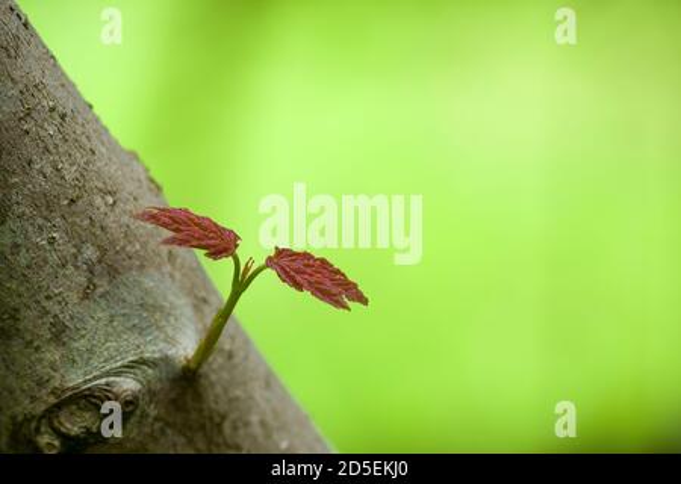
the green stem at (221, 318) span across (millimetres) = 3
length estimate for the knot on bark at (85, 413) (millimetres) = 27
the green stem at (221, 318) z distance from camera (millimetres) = 261
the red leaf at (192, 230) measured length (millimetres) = 23
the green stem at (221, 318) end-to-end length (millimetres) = 29
